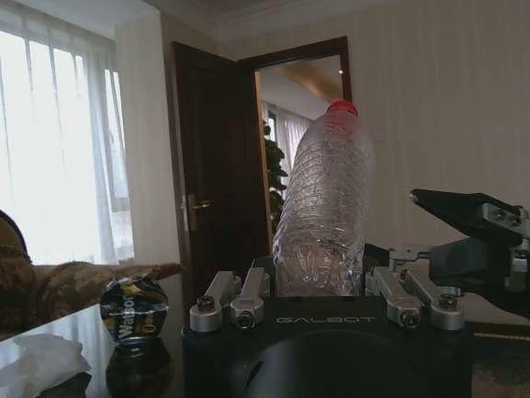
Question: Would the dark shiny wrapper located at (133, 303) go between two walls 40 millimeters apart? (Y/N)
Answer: N

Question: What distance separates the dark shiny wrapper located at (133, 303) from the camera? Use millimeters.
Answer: I'd estimate 531 millimeters.

